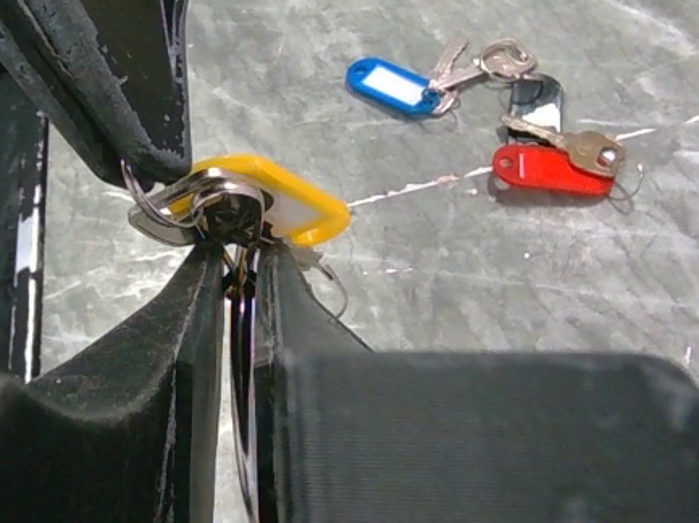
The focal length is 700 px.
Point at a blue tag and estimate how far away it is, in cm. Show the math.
Position in the image: (383, 81)
Edges: (348, 67), (436, 105)
Span in pixels = √((436 - 348)² + (105 - 67)²) = 96 px
Physical span ≈ 4.8 cm
Distance = focal length × physical span / span in pixels = 700 × 4.8 / 96 = 35.0 cm
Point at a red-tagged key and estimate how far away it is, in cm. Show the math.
Position in the image: (535, 167)
Edges: (492, 161), (612, 177)
Span in pixels = √((612 - 492)² + (177 - 161)²) = 121 px
Physical span ≈ 4.7 cm
Distance = focal length × physical span / span in pixels = 700 × 4.7 / 121 = 27.2 cm
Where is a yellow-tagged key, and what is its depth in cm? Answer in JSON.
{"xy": [305, 213], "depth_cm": 14.5}
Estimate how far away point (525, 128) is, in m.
0.302
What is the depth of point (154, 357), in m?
0.085
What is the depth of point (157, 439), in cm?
7.0
